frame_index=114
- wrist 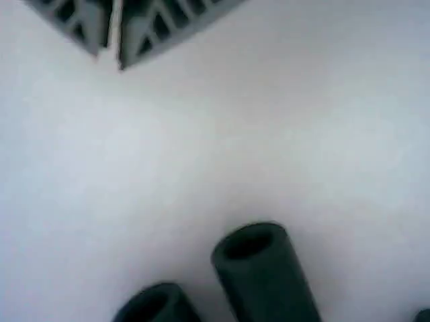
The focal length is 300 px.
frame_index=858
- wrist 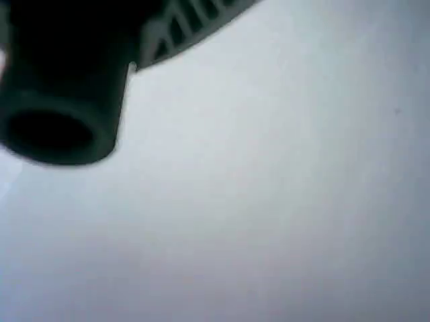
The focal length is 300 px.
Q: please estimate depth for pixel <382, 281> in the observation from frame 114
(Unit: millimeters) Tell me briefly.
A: 147 millimeters or so.
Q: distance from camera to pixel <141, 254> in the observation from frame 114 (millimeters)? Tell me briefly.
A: Around 156 millimeters.
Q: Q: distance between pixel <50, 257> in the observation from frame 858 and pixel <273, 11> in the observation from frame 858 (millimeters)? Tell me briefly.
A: Around 214 millimeters.
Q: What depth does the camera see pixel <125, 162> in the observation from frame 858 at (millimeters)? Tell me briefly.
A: Depth: 198 millimeters.
